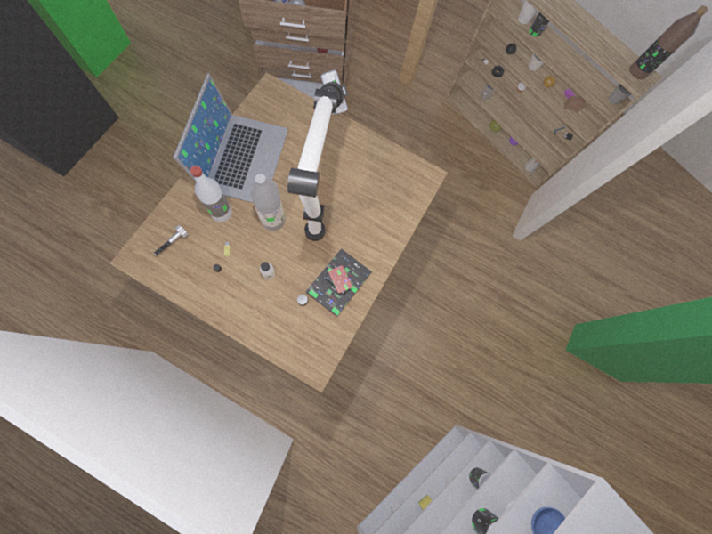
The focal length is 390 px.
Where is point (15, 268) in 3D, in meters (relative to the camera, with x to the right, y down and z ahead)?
(-1.855, 0.007, 2.100)

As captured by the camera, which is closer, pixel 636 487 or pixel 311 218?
pixel 311 218

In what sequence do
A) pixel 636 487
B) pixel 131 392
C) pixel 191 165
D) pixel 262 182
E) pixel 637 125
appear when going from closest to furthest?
pixel 262 182, pixel 131 392, pixel 191 165, pixel 637 125, pixel 636 487

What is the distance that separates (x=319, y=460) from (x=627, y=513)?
137.9cm

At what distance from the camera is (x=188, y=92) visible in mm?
2489

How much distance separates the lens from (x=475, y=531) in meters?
1.326

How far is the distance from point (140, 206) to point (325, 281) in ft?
4.969

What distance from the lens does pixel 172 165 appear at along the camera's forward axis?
2342 mm

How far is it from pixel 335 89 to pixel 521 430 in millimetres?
1962

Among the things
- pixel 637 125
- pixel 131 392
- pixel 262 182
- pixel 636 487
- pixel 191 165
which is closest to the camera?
pixel 262 182

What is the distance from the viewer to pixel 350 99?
101.61 inches

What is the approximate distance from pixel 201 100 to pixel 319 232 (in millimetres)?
593

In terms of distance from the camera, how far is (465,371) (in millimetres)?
2158

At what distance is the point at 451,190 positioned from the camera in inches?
96.84

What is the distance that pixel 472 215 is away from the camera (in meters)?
2.424

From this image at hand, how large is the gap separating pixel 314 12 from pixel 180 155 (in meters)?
1.014

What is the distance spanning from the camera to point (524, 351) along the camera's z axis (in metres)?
2.219

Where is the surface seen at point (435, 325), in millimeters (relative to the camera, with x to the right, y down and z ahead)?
(458, 335, 2215)

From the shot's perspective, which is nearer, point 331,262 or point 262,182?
point 262,182

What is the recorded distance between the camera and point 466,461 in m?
1.810

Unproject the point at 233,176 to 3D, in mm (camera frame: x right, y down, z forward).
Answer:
(-458, -338, 1442)

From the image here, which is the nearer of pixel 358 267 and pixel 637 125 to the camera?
pixel 358 267

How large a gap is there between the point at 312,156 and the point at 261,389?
1515 millimetres
